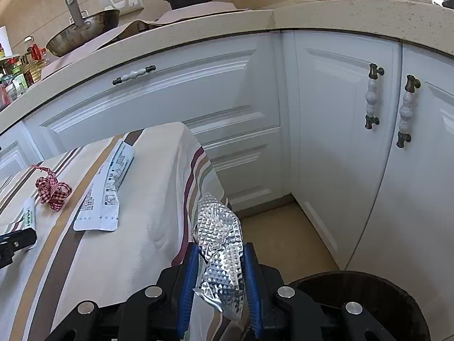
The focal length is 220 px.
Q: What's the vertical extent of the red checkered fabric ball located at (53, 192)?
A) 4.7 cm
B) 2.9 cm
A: B
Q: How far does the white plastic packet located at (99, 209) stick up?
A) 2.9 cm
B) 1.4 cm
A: A
